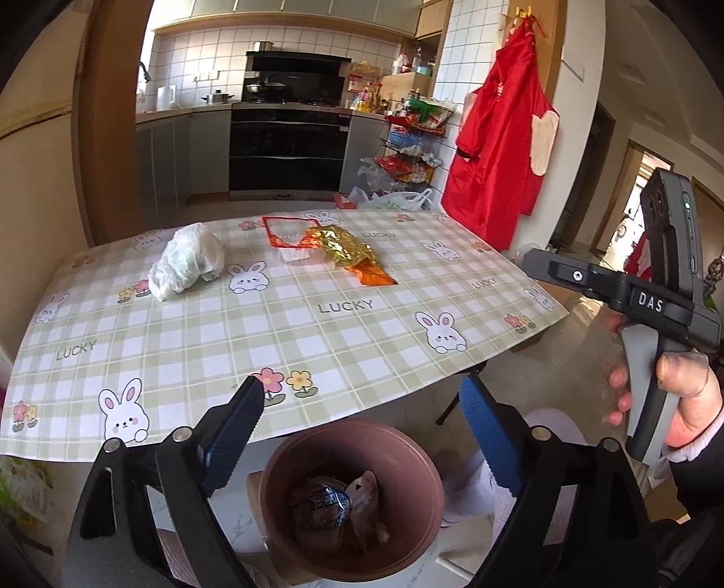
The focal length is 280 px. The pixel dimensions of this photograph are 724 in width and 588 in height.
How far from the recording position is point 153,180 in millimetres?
1076

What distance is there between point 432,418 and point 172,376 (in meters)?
0.808

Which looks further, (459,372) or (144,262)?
(144,262)

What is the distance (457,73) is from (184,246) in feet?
6.057

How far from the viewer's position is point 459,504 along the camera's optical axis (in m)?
0.447

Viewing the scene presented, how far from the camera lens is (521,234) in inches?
43.10

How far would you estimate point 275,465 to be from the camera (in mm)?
327

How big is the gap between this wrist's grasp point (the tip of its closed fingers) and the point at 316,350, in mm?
250

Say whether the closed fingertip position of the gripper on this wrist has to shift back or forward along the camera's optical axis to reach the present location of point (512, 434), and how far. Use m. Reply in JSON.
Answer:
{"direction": "back", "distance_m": 0.056}

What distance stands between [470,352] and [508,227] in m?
0.770

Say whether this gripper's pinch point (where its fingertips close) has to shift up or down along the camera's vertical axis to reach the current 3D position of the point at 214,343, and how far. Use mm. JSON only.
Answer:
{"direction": "down", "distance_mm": 24}

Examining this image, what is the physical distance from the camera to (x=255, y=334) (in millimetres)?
373

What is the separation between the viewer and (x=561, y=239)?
3297 millimetres

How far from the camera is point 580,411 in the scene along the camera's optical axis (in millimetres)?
958

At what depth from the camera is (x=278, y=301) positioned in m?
0.435

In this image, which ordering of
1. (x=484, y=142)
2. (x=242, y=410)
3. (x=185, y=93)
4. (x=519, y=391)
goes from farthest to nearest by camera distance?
(x=185, y=93) > (x=519, y=391) > (x=484, y=142) > (x=242, y=410)

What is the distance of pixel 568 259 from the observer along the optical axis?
131mm

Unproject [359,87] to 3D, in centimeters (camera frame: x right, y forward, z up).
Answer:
(-0.7, 201.6, 196.5)

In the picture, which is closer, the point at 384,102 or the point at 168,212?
the point at 168,212

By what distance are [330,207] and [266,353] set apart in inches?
75.61

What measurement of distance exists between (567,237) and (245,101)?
437.7 centimetres

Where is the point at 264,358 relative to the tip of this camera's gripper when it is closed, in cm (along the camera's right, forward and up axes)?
(-12.5, 21.2, -4.0)

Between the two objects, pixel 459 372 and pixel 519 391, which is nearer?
pixel 459 372

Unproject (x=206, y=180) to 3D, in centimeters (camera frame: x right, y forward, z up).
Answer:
(-121.8, 181.6, 95.6)

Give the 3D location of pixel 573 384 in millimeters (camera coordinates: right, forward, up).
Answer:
(1120, 1096, -438)

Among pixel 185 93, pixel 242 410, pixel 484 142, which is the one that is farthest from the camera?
pixel 185 93

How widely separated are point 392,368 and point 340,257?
0.745 feet
